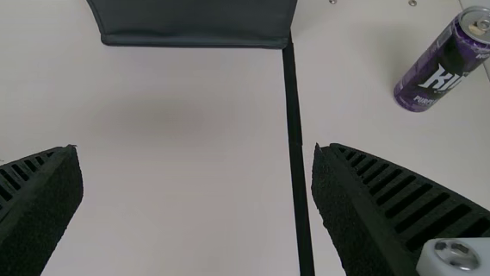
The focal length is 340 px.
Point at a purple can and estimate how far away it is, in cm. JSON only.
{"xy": [449, 59], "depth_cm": 39.3}
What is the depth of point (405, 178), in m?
0.087
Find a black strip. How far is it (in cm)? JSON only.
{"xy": [296, 151], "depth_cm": 46.5}
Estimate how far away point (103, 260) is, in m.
0.402
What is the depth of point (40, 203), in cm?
8.8
